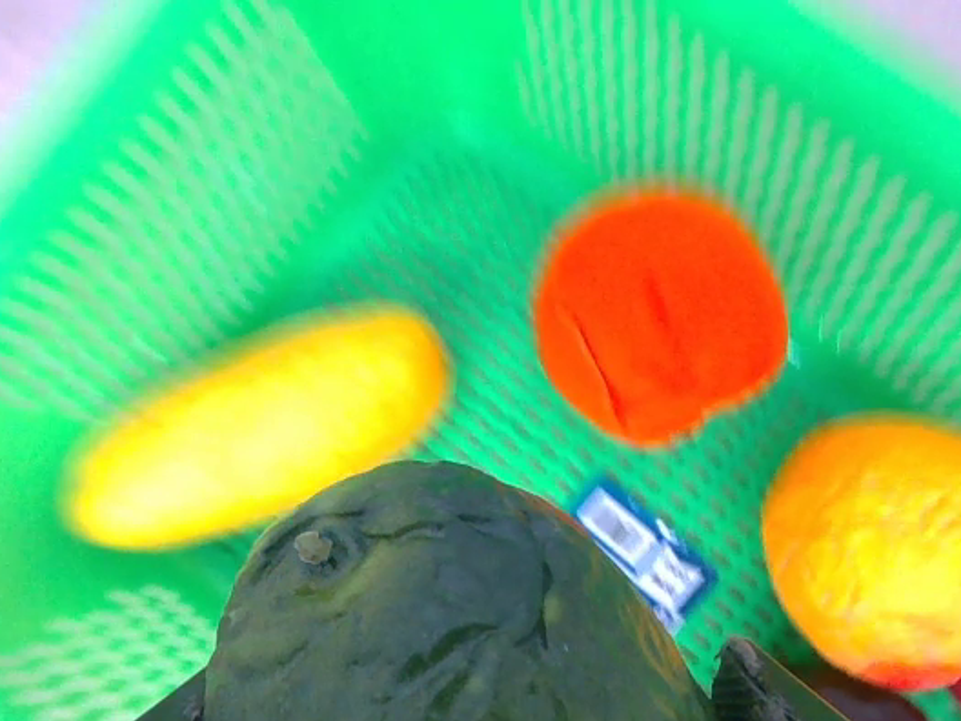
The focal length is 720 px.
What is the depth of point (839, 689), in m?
0.202
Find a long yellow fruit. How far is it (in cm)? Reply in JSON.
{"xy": [321, 399], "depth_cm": 20.8}
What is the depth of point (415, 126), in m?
0.251
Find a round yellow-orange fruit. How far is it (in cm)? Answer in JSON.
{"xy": [907, 541], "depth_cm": 17.8}
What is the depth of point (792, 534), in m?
0.199
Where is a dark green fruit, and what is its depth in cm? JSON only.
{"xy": [446, 690], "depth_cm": 6.8}
